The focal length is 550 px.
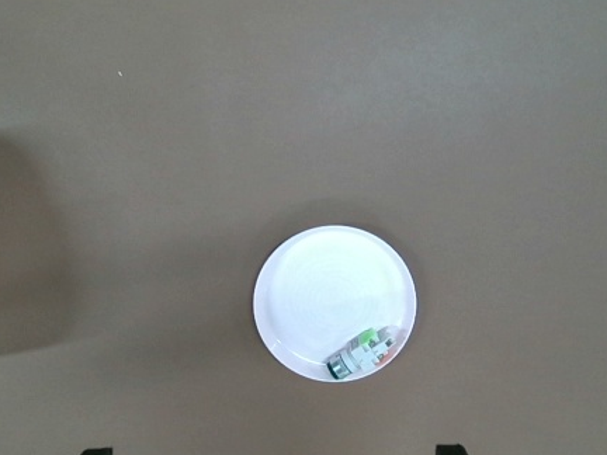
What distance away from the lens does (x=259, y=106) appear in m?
0.603

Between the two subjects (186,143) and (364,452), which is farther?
(364,452)

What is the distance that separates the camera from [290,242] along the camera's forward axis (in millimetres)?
609

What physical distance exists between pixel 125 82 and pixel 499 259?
0.460m

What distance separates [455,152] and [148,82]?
0.345 meters

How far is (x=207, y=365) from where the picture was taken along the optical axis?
65.0cm

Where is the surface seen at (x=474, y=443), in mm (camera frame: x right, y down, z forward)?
(209, 265, 648)

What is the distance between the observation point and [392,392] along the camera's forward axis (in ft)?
2.110

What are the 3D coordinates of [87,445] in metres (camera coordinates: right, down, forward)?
(-0.273, 0.277, 0.673)

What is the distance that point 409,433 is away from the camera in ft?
2.131

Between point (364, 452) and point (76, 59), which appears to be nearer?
point (76, 59)

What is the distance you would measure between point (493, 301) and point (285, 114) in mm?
318

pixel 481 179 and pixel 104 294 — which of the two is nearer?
pixel 481 179

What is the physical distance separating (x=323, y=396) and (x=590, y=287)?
0.336m

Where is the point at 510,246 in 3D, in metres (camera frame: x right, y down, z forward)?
(0.235, 0.022, 0.611)

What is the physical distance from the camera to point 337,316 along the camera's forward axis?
0.629 meters

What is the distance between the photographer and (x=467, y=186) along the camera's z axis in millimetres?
604

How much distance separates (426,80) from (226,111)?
0.218 m

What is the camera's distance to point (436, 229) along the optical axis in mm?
612

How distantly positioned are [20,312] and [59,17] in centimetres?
34.2

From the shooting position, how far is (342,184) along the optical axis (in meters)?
0.611
